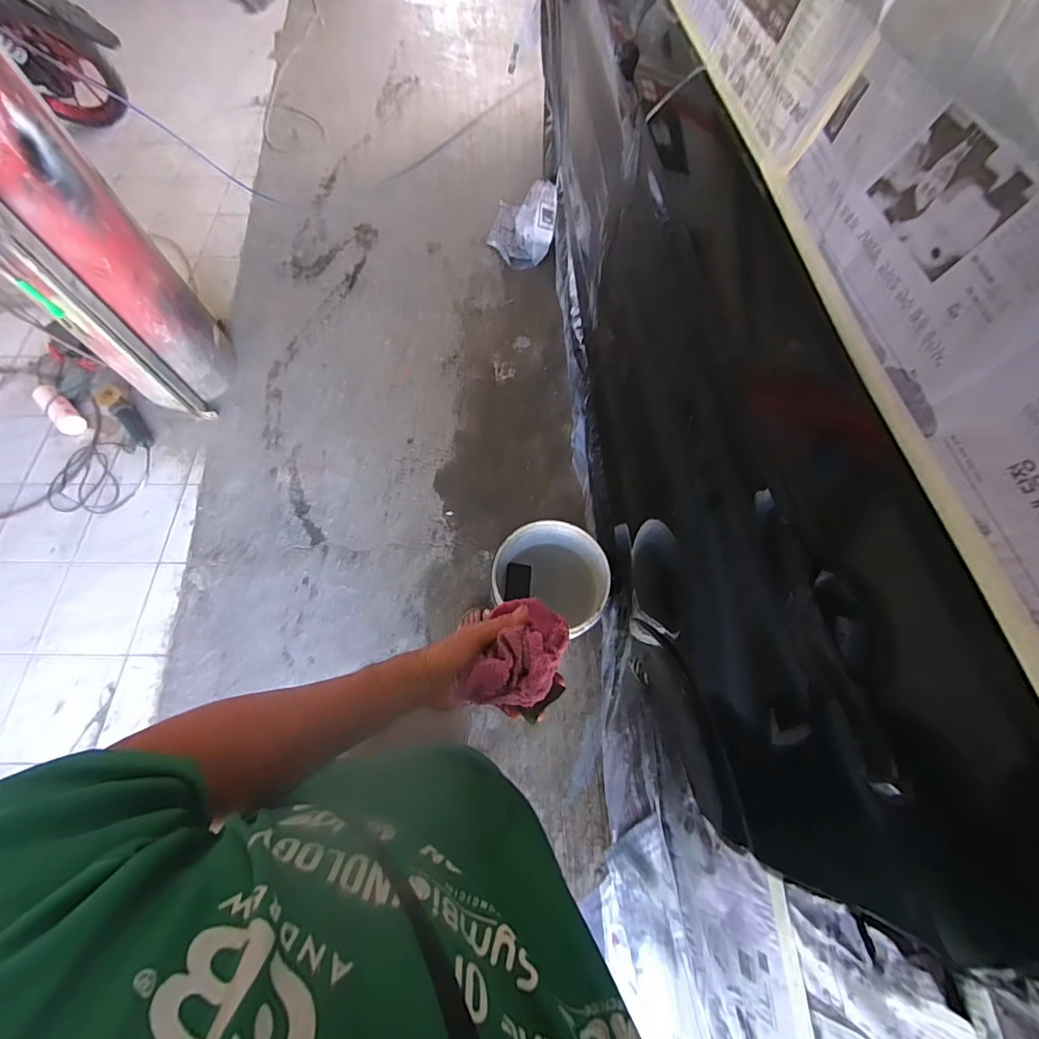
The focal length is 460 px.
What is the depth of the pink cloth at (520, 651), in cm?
47.2
